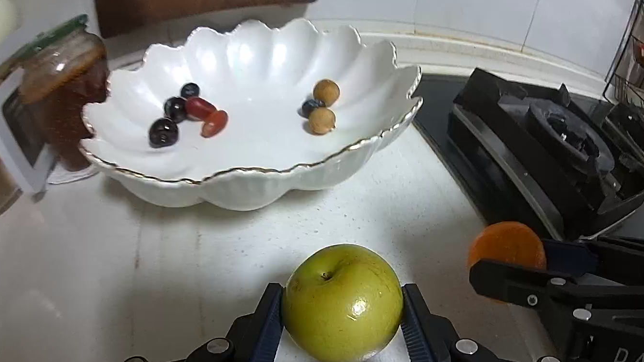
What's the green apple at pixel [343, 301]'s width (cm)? ~4.4 cm
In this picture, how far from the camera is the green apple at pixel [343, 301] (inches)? ~3.8 in
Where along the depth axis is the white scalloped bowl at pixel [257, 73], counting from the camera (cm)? ~30.7 cm
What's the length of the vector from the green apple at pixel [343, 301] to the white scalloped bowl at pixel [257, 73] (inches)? ~11.9 in
